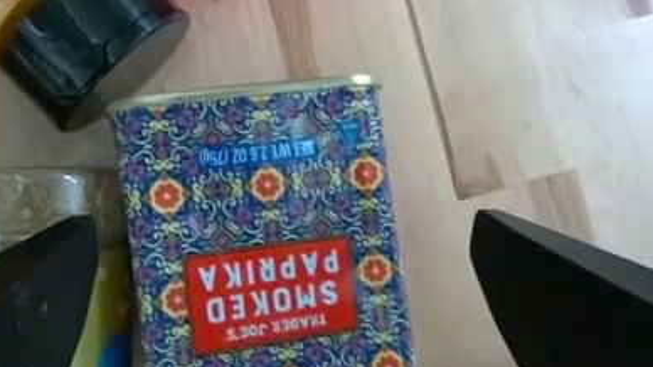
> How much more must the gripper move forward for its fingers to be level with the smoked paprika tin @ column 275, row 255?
0.8 centimetres
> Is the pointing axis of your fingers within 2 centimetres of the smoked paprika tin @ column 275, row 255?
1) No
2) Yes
2)
